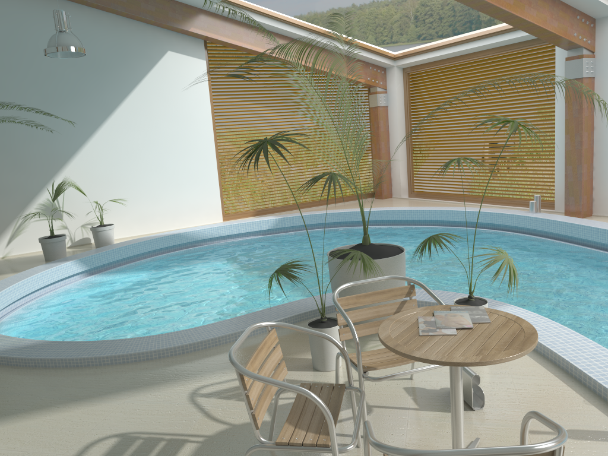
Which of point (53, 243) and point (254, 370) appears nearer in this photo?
point (254, 370)

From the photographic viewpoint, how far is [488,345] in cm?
222

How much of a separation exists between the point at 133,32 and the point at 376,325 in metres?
8.47

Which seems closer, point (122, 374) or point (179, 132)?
point (122, 374)

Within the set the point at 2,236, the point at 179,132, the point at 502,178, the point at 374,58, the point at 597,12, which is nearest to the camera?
the point at 597,12

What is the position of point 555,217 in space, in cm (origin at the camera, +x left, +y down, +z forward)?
(-398, -17, 833)

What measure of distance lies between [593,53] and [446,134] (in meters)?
3.80

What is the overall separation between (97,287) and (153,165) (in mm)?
3288

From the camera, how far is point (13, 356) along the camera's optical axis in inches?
168

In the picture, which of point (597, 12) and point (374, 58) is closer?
point (597, 12)

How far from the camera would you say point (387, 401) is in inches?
128

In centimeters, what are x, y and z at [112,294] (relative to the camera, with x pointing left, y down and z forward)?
(259, 90, 712)

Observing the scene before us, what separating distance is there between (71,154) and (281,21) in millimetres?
4736

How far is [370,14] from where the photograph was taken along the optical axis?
55.4 ft

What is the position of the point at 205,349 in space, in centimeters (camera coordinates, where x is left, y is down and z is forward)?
(80, 99, 430)

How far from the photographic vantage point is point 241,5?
9870 mm

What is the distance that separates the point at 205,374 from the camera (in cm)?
382

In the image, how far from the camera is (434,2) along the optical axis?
16486mm

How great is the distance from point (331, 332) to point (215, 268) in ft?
15.6

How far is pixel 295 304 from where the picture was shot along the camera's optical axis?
500cm

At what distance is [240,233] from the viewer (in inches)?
411

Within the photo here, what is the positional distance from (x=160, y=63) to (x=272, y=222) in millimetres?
3724

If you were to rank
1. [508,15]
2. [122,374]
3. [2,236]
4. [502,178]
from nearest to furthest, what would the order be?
[122,374]
[508,15]
[2,236]
[502,178]
